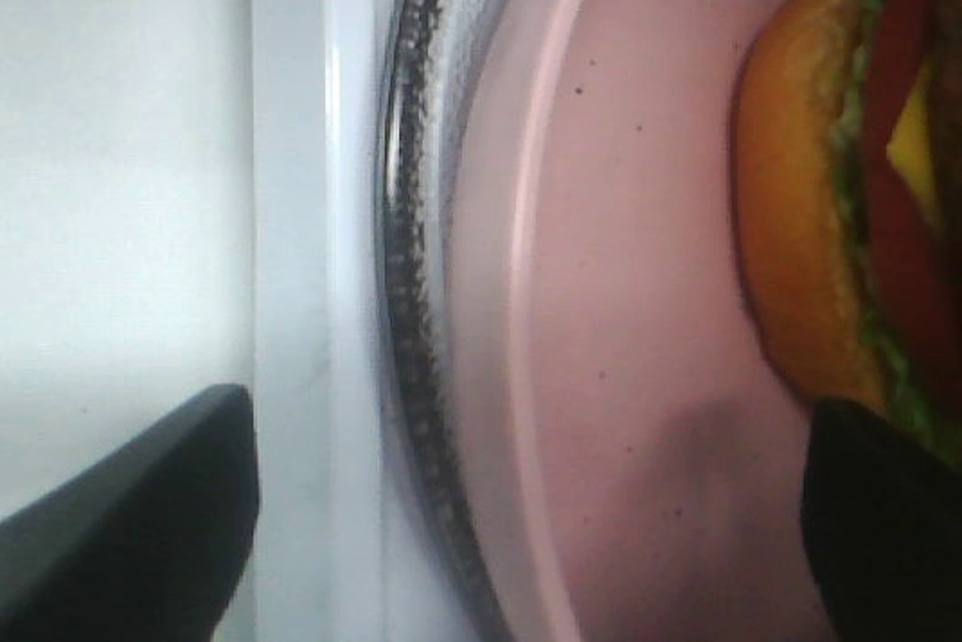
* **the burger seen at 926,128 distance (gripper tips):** 8.0 centimetres
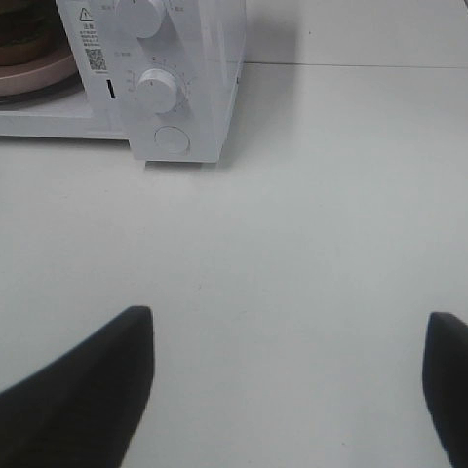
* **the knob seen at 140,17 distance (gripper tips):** 35.8 centimetres
